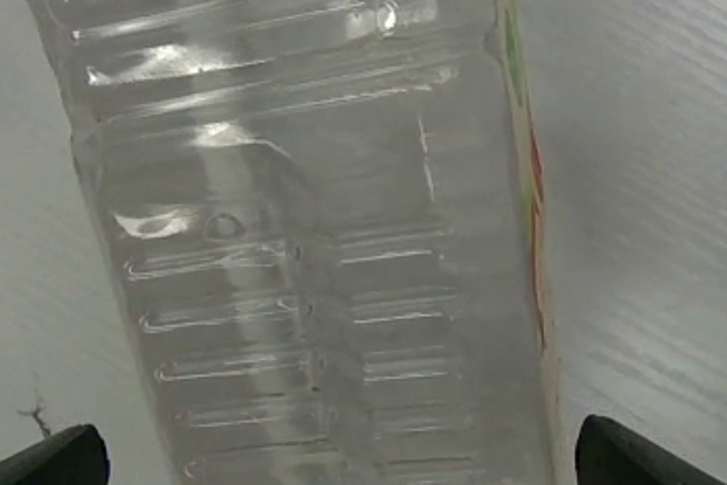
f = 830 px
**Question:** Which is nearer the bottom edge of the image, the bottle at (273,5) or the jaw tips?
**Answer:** the jaw tips

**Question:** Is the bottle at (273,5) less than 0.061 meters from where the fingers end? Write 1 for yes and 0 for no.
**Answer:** 0

